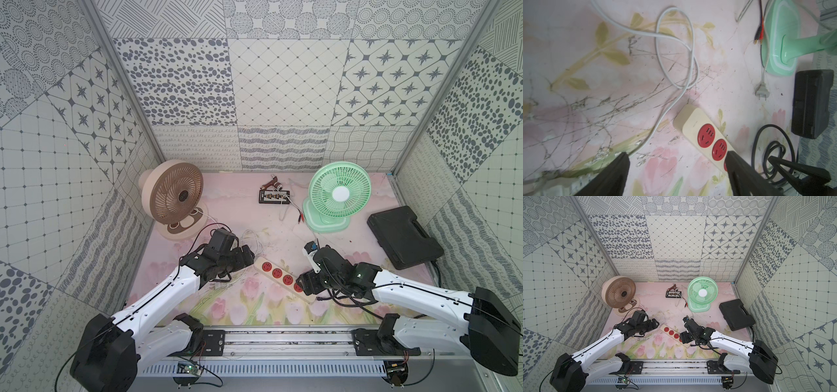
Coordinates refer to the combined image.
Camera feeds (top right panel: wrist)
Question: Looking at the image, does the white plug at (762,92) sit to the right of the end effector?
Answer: Yes.

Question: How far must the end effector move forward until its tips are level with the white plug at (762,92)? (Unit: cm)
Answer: ~19.3 cm.

